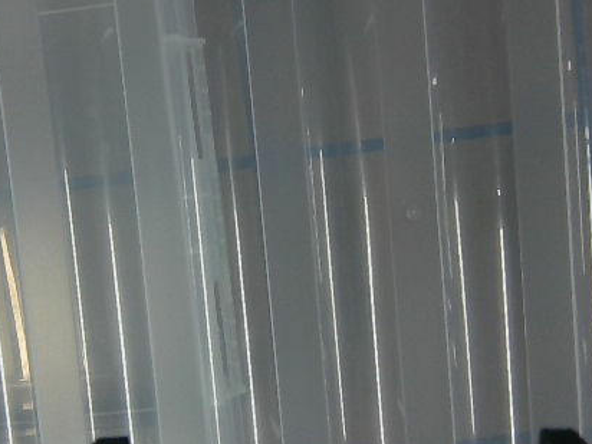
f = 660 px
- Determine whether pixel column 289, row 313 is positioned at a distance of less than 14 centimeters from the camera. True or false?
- false
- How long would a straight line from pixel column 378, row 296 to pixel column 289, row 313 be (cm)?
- approximately 5 centimeters
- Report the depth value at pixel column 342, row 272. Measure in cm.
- approximately 33 centimeters
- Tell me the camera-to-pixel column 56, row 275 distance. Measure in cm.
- approximately 34 centimeters
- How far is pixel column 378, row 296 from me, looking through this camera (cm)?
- approximately 33 centimeters
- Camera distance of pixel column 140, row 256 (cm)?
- approximately 33 centimeters
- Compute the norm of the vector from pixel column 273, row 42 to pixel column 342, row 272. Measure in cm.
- approximately 12 centimeters
